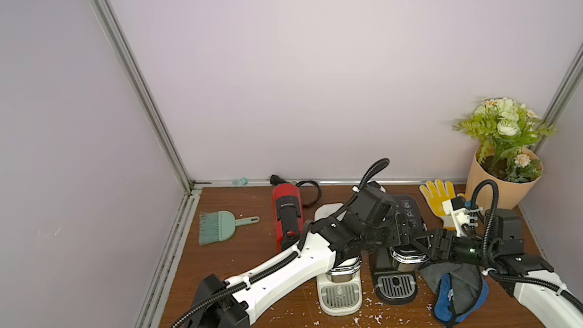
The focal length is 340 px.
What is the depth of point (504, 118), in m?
0.942
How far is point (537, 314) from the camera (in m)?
0.548
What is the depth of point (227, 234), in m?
1.091
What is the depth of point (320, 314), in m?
0.925
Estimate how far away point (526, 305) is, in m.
0.571
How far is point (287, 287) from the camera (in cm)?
52.3
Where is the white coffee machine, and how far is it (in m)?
(339, 293), 0.939 m
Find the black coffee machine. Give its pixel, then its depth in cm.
(399, 259), 77.0 cm
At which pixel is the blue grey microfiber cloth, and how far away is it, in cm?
(460, 290), 92.9 cm
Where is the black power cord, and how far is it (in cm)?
(274, 179), 125.2 cm
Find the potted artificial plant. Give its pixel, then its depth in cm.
(507, 156), 105.8 cm
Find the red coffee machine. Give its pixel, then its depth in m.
(288, 203), 0.913 m
